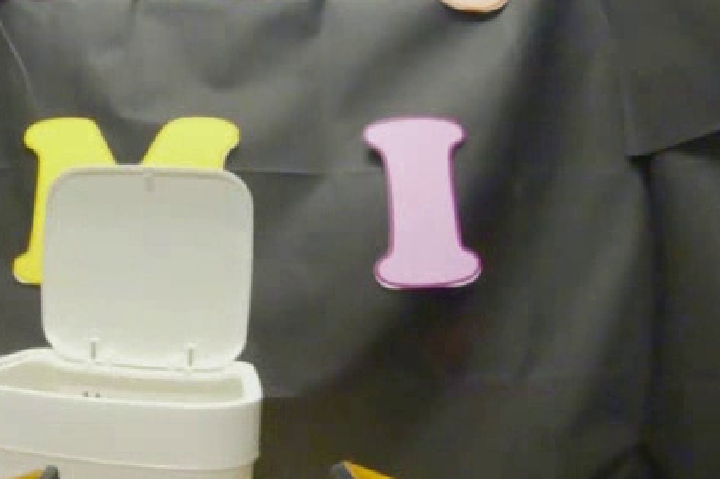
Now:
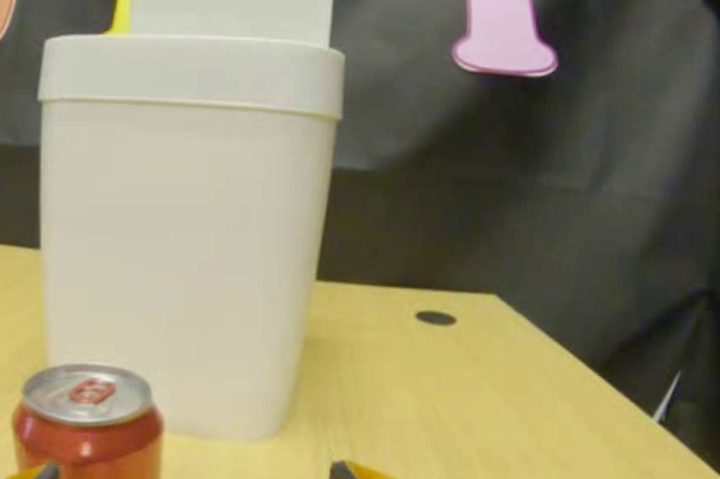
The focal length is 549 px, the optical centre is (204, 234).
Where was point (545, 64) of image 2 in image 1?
[468, 272]
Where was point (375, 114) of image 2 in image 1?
[301, 342]
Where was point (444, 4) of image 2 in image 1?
[367, 216]
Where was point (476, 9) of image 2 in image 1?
[399, 219]
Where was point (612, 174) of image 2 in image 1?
[538, 361]
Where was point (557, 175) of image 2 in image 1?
[482, 372]
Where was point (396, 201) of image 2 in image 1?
[319, 417]
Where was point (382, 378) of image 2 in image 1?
out of view
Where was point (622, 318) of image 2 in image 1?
out of view
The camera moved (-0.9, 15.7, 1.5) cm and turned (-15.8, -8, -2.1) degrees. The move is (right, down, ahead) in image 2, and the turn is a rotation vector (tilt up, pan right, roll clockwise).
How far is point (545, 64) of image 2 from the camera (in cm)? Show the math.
Same point in image 1: (468, 272)
Lens distortion: too large to triangulate
Depth ≈ 65.8 cm
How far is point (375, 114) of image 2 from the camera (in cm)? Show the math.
Same point in image 1: (301, 342)
Lens distortion: too large to triangulate
Depth ≈ 76.1 cm
